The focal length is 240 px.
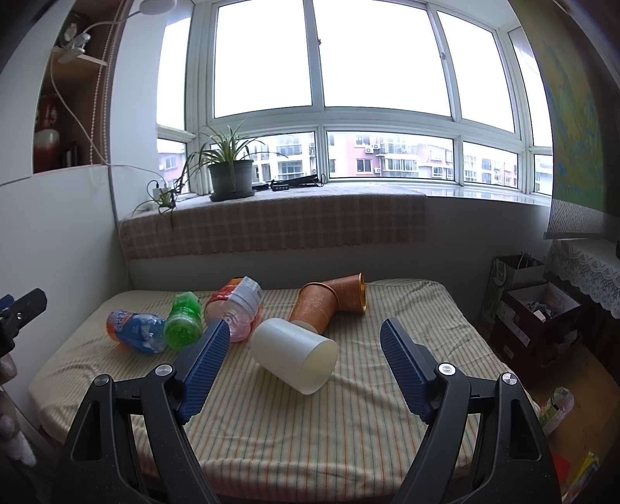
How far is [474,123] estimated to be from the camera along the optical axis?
1.088 m

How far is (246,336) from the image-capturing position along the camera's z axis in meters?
0.346

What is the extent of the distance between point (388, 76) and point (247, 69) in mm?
840

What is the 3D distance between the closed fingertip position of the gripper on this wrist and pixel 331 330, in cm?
26.6

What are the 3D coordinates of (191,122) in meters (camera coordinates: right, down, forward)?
(-0.655, -0.780, 1.099)

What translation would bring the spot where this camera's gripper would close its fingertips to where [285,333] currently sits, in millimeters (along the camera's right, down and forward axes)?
(-25, 52, 139)

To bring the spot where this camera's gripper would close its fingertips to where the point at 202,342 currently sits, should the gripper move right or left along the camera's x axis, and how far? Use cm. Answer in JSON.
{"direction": "left", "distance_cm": 4.3}

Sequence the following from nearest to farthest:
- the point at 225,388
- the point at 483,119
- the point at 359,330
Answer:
the point at 225,388, the point at 359,330, the point at 483,119

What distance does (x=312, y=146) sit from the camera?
1233mm

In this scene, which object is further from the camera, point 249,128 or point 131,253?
point 249,128

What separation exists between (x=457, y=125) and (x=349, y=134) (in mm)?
721

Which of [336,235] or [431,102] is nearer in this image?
[336,235]

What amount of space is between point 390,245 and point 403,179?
0.873m

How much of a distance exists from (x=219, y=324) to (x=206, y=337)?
11 mm

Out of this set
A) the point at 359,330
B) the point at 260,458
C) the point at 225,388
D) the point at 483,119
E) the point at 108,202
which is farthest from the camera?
the point at 483,119

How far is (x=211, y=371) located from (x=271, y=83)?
1.457 m

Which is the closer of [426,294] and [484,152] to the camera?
[426,294]

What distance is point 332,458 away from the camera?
0.170m

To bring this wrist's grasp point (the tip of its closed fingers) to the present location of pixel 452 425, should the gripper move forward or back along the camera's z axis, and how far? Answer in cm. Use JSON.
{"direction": "back", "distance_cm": 8.7}

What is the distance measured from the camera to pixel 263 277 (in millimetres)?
629

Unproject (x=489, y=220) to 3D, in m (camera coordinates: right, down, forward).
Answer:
(0.567, -0.117, 0.568)

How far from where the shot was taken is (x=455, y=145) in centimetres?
116.8

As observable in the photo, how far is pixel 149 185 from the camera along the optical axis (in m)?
0.736

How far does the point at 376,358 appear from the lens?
303mm

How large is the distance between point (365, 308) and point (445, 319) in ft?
0.498

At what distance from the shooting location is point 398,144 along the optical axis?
1215mm

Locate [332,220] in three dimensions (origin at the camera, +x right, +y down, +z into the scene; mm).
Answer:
(66, -93, 581)
